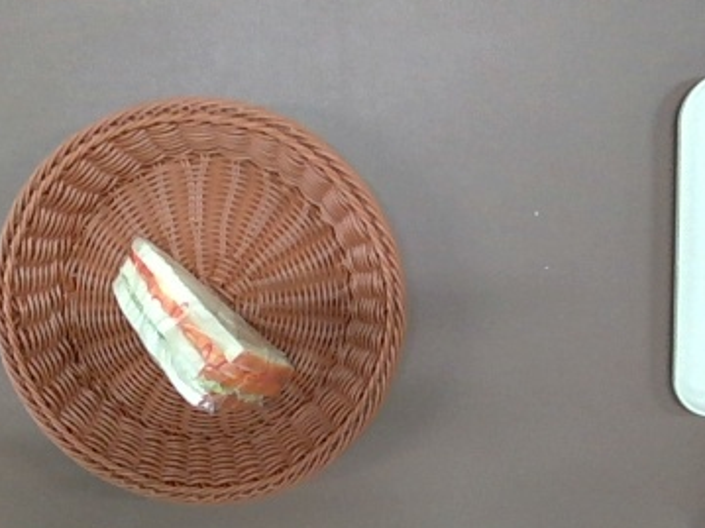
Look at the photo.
Operator: What's the depth to the spot at (130, 146) (metres)? Answer in JSON.
Robot: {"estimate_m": 0.532}
Operator: At what distance from the camera does the spot at (584, 419) appear (metres)? Answer in JSON.
Robot: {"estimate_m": 0.625}
Operator: Guess how far the spot at (42, 309) is from the lens. (Unit: metres) Answer in JSON.
Robot: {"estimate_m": 0.550}
